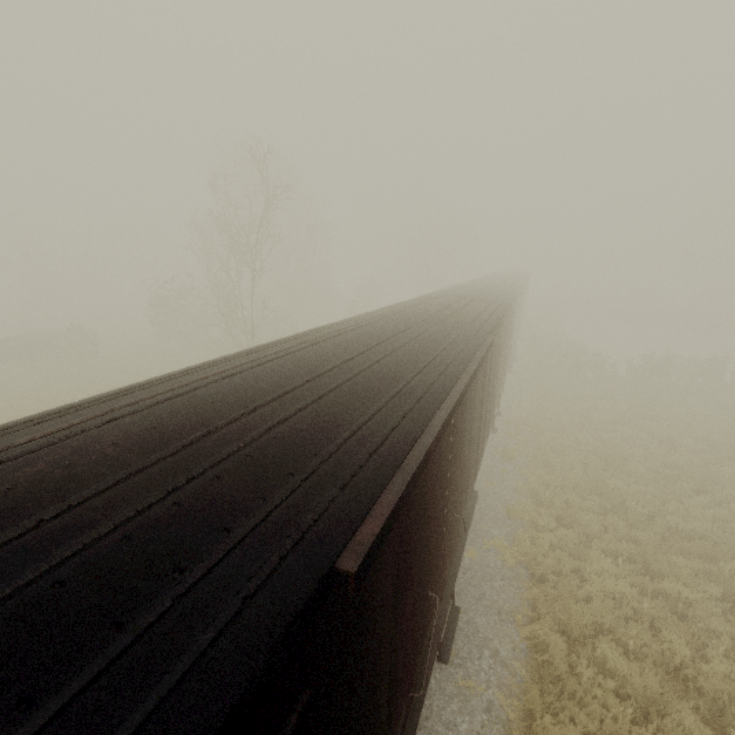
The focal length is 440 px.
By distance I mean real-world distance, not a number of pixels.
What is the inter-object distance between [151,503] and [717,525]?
48.1ft

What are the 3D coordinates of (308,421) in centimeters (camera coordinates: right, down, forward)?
(-50, 45, 364)

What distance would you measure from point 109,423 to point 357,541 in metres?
2.20

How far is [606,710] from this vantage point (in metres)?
6.99

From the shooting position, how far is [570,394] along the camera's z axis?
73.1 feet

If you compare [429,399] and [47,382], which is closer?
[429,399]

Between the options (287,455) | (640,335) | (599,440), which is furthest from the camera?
(640,335)

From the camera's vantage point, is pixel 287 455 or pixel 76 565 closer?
pixel 76 565

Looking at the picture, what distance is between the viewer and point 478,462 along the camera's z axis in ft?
35.5

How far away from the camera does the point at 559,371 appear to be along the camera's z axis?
87.1 ft

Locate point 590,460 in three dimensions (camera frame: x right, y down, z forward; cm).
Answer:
(750, 319, 1529)

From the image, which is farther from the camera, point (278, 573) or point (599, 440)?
point (599, 440)

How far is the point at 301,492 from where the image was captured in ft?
8.80

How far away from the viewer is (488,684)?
693 cm

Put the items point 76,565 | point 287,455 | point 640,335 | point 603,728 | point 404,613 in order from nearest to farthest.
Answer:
point 76,565 < point 287,455 < point 404,613 < point 603,728 < point 640,335

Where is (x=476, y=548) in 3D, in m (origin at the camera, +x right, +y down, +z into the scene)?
(2.47, 4.17, 10.16)

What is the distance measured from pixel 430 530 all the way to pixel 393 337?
3241 millimetres

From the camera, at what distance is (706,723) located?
7041 mm

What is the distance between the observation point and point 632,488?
43.9 ft

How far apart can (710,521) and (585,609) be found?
256 inches

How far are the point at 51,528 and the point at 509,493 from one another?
1231 cm

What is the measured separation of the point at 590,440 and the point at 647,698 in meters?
10.8
